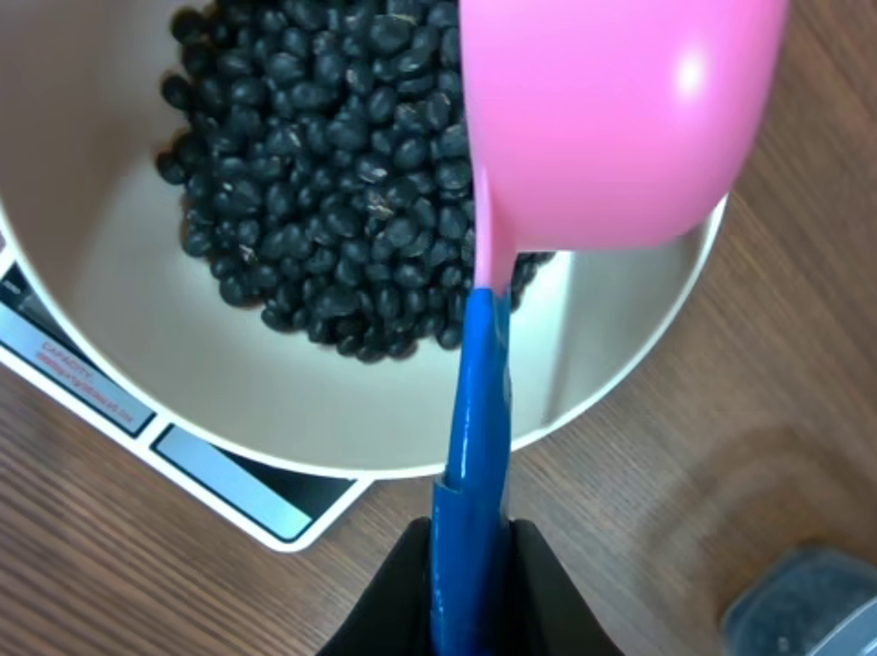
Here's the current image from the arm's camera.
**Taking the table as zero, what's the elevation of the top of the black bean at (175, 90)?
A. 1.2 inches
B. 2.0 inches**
B.

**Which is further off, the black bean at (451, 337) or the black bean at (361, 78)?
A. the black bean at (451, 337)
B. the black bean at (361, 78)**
A.

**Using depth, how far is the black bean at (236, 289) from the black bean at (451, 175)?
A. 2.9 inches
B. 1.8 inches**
A.

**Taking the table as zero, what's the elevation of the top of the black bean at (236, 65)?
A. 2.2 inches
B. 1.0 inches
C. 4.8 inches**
A.

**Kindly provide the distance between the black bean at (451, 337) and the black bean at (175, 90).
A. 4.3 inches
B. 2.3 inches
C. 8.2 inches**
A.

